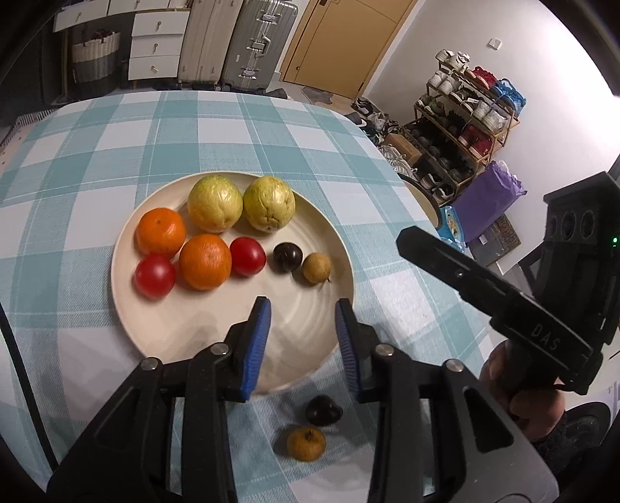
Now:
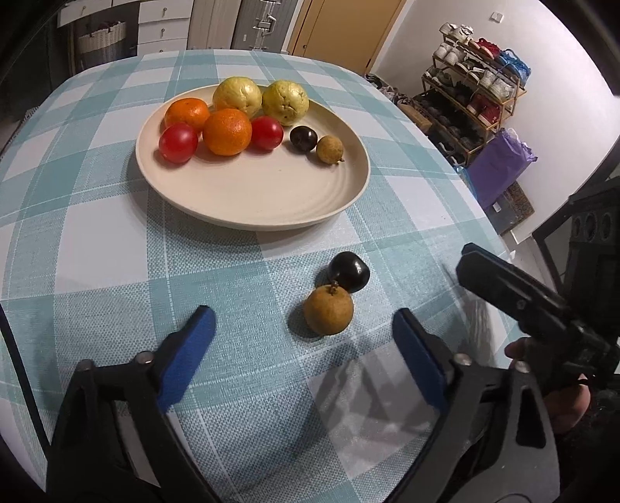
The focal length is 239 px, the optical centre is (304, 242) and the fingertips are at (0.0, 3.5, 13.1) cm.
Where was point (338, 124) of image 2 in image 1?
[326, 229]
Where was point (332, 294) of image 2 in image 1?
[308, 441]
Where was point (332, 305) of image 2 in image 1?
[308, 450]
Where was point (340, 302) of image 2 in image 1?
[314, 447]
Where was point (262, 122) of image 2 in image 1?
[242, 247]
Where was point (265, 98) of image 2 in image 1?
[246, 205]
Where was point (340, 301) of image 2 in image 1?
[314, 446]
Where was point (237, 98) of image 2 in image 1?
[214, 214]
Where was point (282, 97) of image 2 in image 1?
[265, 208]
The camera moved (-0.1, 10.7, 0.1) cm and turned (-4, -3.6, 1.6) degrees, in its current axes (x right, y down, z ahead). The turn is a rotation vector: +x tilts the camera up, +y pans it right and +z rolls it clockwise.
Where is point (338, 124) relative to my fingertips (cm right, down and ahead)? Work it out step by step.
In image 1: (326, 229)
Lens distortion: too large to triangulate
Depth ≈ 25.9 cm
Right of the camera ≈ 4.0 cm
Down from the camera ≈ -14.2 cm
Offset = (right, down, depth) - fingertips = (4.0, -14.2, 25.9) - (0.0, 3.5, 13.1) = (4.0, -17.7, 12.8) cm
Would closing now pinch that exact spot? no
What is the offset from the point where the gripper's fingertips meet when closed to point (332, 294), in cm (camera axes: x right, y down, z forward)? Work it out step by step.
In image 1: (308, 441)
Lens distortion: too large to triangulate
Depth ≈ 13.9 cm
Right of the camera = (x - centre x) * depth / focal length = (332 - 304) * 13.9 / 239 = 1.6 cm
Down from the camera = (y - centre y) * depth / focal length = (294 - 242) * 13.9 / 239 = 3.0 cm
Offset = (right, down, depth) - fingertips = (1.6, 3.0, 13.9) - (0.0, 3.5, 13.1) = (1.6, -0.5, 0.8) cm
Would closing now pinch that exact spot? maybe
